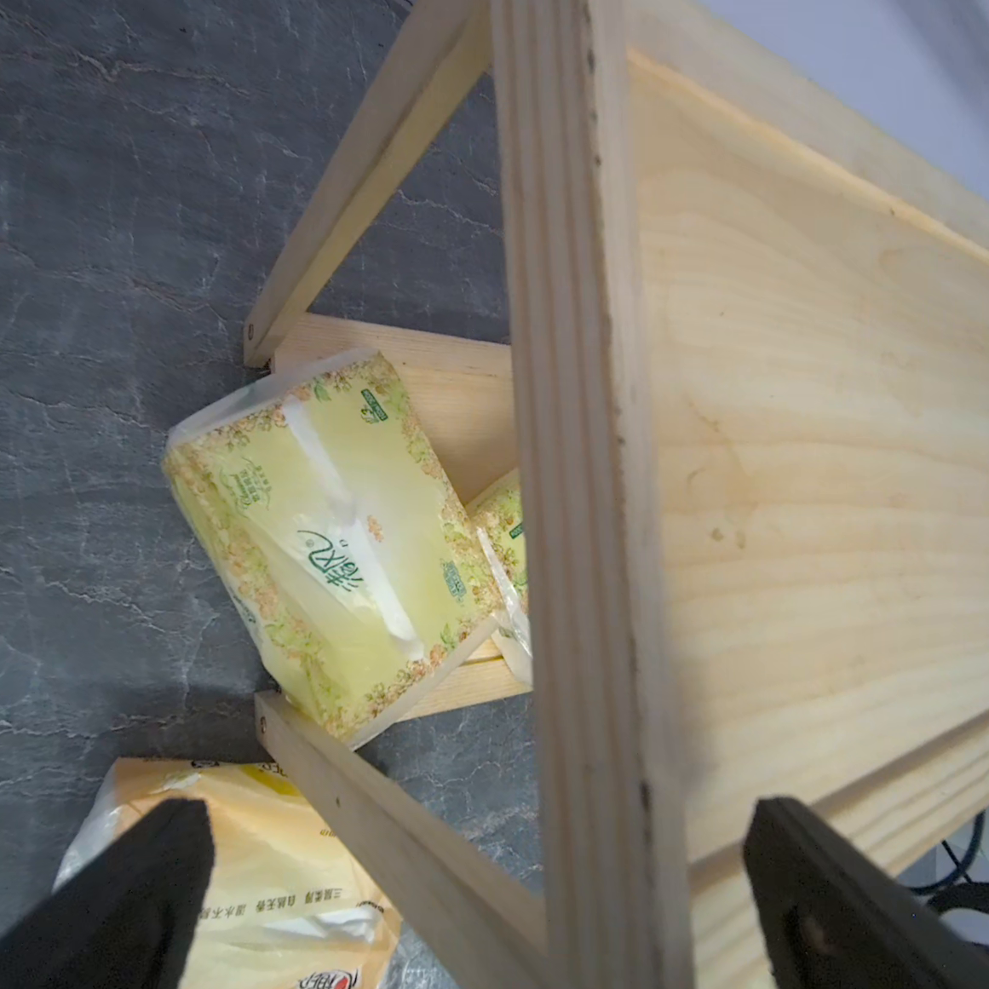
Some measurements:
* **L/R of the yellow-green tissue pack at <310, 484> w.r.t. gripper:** Left.
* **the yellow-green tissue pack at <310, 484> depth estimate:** 9 in.
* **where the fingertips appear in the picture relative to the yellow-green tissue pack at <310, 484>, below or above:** Below.
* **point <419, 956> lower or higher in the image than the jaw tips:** Lower.
